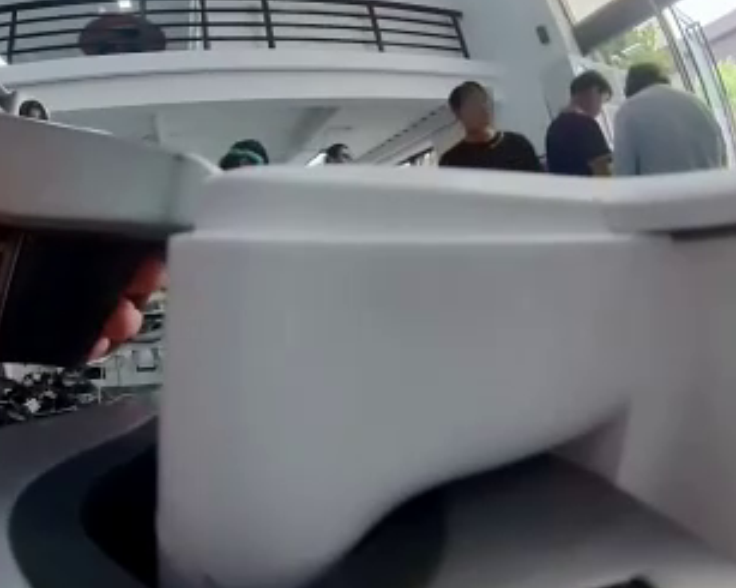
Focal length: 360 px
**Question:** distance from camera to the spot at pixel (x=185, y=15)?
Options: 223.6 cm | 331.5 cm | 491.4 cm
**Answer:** 223.6 cm

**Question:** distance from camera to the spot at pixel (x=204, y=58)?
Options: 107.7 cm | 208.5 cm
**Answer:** 208.5 cm

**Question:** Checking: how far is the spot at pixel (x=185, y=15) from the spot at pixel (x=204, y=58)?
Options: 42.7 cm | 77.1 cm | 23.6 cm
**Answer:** 77.1 cm

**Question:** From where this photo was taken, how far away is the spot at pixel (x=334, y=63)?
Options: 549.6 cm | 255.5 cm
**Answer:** 255.5 cm

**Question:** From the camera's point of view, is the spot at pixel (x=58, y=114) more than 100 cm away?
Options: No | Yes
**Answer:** Yes

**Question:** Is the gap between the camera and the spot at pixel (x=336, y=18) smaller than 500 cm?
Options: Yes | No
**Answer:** Yes

